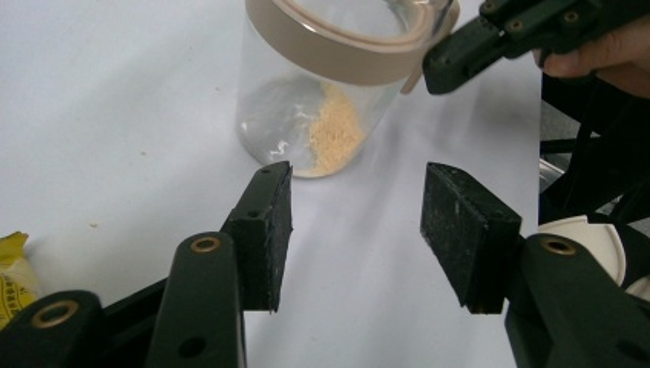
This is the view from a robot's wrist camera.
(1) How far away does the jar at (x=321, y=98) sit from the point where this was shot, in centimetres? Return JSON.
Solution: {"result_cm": 11.9}
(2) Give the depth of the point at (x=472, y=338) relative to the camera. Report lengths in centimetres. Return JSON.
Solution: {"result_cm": 17.4}
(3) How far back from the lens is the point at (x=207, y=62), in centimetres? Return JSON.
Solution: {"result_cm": 21.2}
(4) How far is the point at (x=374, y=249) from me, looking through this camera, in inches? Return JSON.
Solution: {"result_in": 7.2}
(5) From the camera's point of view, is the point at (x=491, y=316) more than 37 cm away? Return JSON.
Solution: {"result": false}
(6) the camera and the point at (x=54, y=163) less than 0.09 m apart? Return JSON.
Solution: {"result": false}
